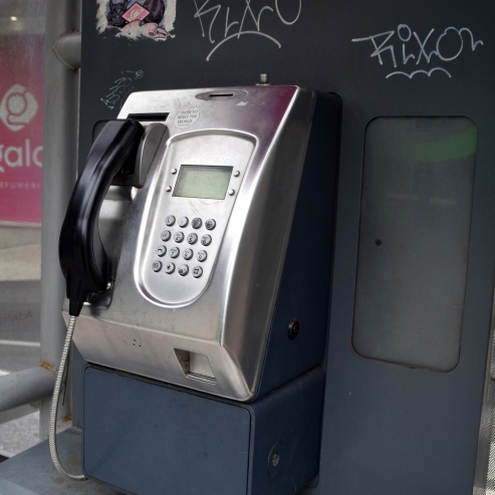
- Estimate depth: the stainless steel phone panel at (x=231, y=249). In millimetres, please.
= 1046
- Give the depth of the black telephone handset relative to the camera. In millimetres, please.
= 1113
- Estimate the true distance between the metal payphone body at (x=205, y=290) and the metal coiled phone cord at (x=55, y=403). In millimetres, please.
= 260
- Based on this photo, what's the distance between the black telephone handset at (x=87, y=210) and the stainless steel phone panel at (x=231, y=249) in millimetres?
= 174
